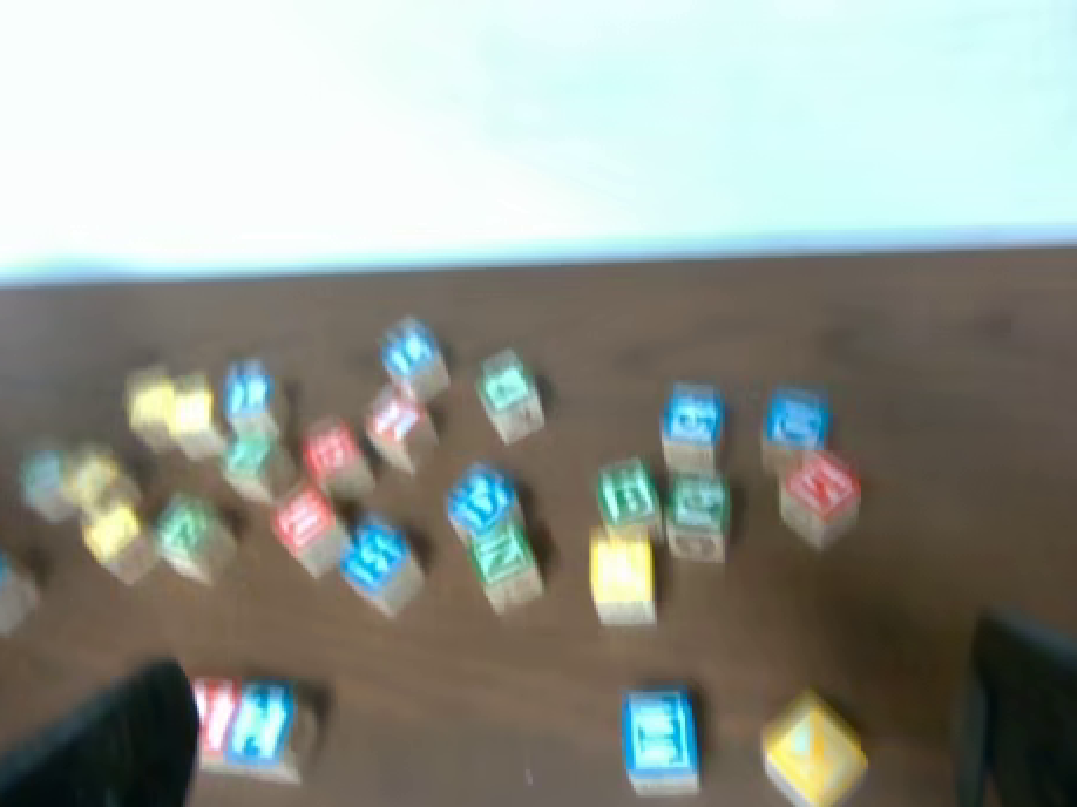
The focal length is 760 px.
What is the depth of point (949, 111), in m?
0.454
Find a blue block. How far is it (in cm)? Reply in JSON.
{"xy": [798, 421], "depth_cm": 42.2}
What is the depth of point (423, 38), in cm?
47.3
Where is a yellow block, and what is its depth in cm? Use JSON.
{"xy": [620, 552], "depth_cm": 39.1}
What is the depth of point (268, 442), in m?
0.485
